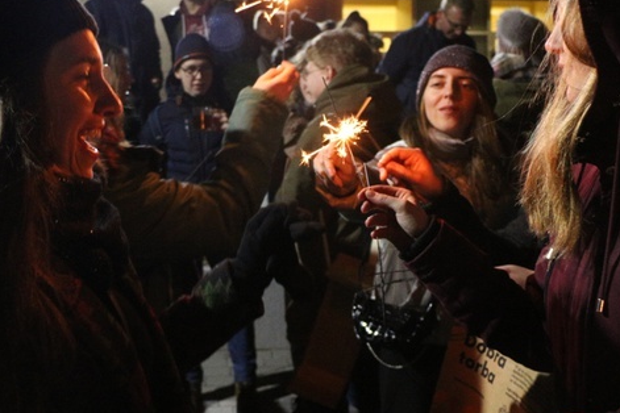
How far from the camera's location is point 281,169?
5399mm

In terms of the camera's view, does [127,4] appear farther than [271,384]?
Yes

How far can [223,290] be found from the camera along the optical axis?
255cm

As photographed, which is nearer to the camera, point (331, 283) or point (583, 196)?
point (583, 196)

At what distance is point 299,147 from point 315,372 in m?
1.29

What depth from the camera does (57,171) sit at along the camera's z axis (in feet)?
6.22

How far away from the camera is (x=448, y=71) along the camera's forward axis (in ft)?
12.6

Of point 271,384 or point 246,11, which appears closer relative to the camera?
point 271,384

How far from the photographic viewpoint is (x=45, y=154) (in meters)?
1.83

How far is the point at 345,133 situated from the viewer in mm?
3004

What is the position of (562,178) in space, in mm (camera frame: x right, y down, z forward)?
(675, -75, 1962)

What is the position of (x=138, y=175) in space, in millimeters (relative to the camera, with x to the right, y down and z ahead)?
(-761, -137, 3291)

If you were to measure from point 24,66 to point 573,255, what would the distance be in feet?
4.74

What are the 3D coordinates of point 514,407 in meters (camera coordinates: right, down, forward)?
(0.70, 0.69, 2.52)

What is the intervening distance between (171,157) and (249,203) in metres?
3.03

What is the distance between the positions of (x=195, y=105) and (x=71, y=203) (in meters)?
4.35

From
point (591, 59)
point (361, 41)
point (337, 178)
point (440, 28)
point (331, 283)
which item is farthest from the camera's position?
point (440, 28)

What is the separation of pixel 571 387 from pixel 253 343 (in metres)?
4.23

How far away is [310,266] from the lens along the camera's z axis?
4.67 metres

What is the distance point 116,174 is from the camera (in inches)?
128

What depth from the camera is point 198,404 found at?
5.74 m

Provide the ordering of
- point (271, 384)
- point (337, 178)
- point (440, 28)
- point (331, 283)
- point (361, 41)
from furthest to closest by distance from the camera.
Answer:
point (440, 28) → point (271, 384) → point (361, 41) → point (331, 283) → point (337, 178)

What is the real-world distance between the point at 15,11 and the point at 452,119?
2422 mm
